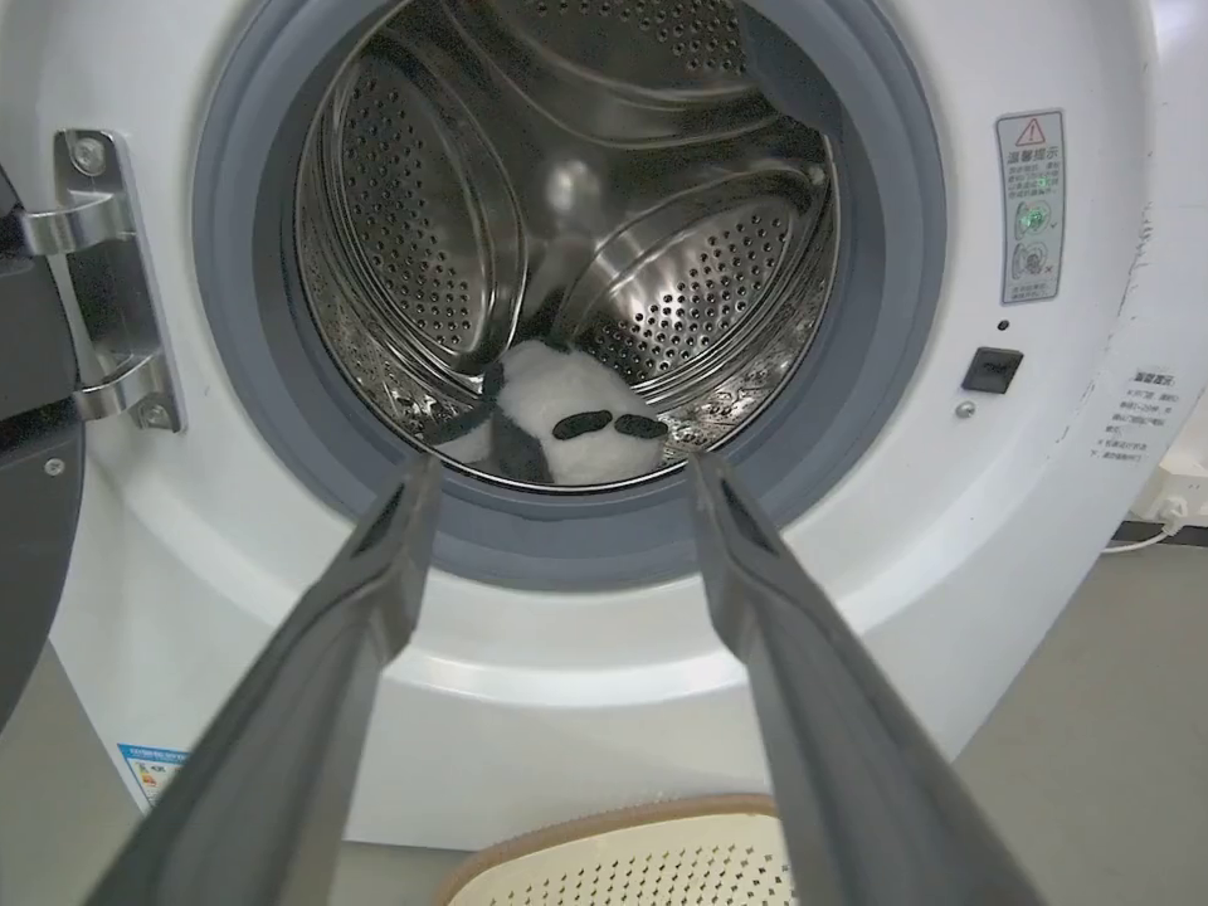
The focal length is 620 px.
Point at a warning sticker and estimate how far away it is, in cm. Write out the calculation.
Position in the image: (1029, 206)
Opposite edges: (1029, 114), (1036, 301)
Size in the image = √((1036 - 1029)² + (301 - 114)²) = 187 px
True size ≈ 8.2 cm
Distance = focal length × true size / size in the image = 620 × 8.2 / 187 = 27.2 cm
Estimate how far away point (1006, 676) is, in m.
0.372
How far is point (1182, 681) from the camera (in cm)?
75.0
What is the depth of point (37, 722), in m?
0.574
